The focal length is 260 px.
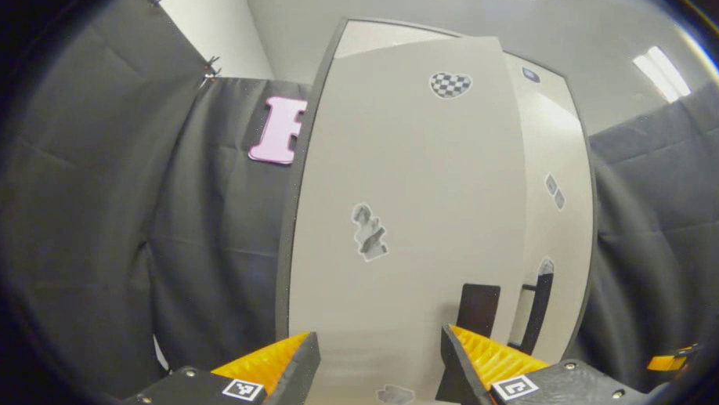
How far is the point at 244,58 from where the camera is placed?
4.451 feet

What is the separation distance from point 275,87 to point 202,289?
3.054 ft

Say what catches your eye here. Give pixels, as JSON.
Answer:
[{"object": "cabinet door", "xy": [413, 234]}]

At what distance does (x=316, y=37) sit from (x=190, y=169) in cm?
159.2

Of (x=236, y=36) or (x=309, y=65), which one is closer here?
(x=236, y=36)

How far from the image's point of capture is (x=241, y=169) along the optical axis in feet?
2.659

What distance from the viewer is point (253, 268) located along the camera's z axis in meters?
0.750

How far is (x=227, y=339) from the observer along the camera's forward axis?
2.224ft

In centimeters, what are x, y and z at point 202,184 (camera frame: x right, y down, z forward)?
(-56.4, -7.5, 77.0)

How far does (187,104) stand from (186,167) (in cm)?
32.8

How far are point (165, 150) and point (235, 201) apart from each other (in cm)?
39.1

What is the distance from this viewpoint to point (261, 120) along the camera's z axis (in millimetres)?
866

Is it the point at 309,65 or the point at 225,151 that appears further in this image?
the point at 309,65

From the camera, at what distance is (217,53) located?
102.9cm

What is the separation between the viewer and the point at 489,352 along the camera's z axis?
0.092 meters

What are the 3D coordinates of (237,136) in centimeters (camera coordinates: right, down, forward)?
(-45.9, -28.0, 83.3)

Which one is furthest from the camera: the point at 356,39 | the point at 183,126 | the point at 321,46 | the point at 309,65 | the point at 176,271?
the point at 309,65

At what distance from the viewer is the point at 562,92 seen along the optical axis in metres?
0.399
